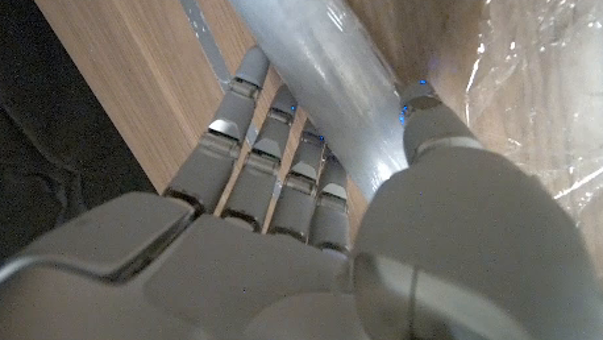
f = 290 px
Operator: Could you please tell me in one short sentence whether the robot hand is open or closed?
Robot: The hand is open, with its fingers extended.
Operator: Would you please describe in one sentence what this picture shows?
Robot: A grey robotic hand reaches over a brown wood-grain surface beside a shiny, silvery, translucent object, with clear crinkled plastic on the right and a dark area on the left.
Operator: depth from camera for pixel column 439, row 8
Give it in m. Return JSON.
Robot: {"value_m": 0.116}
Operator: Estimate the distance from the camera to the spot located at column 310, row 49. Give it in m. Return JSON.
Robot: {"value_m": 0.113}
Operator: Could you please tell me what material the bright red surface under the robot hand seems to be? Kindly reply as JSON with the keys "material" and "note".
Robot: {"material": "wood", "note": "The surface under the hand is not bright red; it is light brown with a wood-like grain."}
